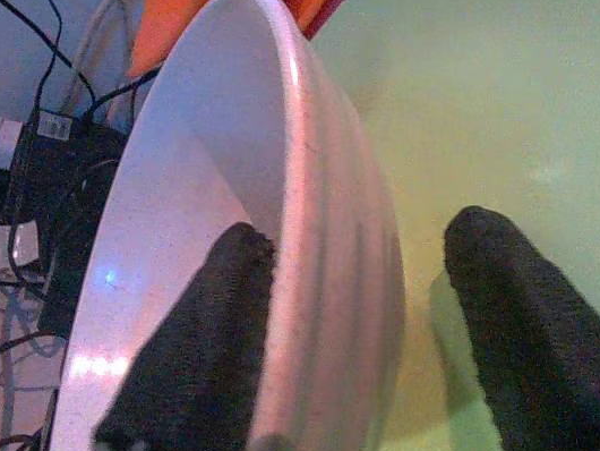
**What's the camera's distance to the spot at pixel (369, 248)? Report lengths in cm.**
7.5

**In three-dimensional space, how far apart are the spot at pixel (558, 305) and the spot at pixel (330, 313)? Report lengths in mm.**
35

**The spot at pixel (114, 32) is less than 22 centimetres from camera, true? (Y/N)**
N

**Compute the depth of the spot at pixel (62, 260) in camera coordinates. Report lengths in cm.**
29.7

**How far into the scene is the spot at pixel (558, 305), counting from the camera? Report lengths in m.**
0.066

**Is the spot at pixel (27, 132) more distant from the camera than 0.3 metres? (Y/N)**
Y

